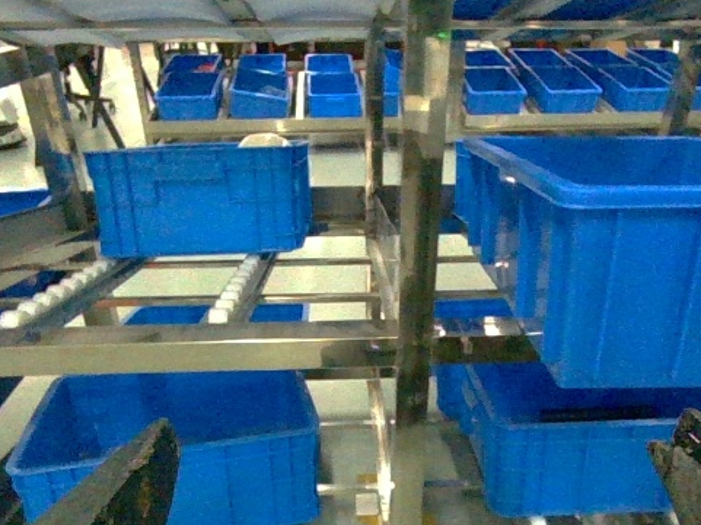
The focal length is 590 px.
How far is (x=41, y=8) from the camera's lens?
796 mm

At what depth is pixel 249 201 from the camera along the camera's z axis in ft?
2.933

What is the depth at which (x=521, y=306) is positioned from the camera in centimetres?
57.2

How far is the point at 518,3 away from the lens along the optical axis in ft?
2.960

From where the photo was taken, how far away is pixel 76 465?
2.595 ft

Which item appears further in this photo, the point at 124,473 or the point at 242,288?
the point at 242,288

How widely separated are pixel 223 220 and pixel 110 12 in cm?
31.4

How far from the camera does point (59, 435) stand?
95.6 centimetres

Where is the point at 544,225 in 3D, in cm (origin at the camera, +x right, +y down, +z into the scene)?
(16.6, -3.1, 50.0)

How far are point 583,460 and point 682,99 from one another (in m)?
0.786

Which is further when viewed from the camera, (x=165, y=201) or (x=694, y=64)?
(x=694, y=64)

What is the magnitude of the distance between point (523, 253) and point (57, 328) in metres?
0.510

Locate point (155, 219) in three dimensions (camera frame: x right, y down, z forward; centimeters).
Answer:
(-28.7, -6.2, 89.3)

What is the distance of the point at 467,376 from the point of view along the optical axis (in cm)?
101.7

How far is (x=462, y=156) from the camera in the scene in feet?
3.133

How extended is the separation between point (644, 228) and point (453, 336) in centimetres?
23.5

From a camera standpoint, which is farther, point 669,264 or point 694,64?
point 694,64

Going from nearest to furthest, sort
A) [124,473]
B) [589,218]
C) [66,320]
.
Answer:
[124,473] < [589,218] < [66,320]

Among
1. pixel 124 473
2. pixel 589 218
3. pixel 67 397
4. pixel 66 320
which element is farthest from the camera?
pixel 67 397

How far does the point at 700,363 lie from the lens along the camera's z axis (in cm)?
46.9

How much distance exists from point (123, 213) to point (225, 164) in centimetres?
16.8

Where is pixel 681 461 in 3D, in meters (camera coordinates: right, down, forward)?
(0.055, 0.033, 0.093)

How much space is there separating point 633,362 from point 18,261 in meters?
0.994
